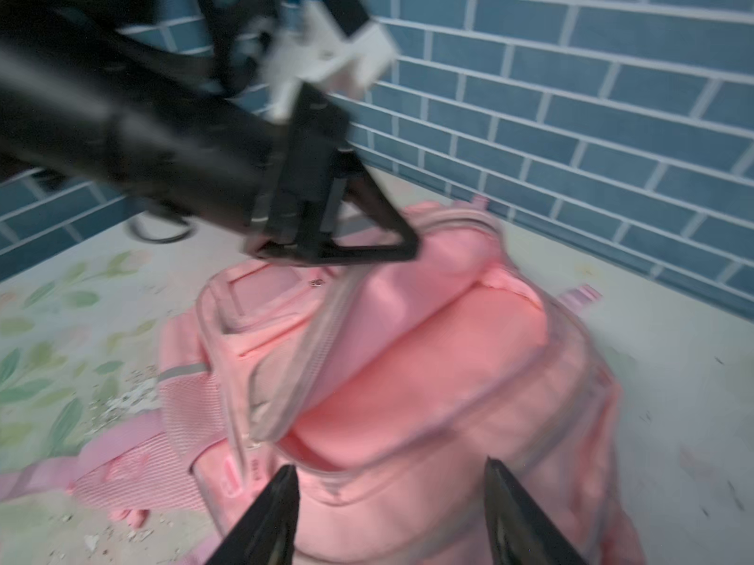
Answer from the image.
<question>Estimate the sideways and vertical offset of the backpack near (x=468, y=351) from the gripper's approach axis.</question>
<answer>6.3 cm to the right and 5.5 cm down.</answer>
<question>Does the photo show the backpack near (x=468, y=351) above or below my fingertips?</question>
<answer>Above.</answer>
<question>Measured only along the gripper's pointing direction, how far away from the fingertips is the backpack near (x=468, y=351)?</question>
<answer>13.3 cm.</answer>
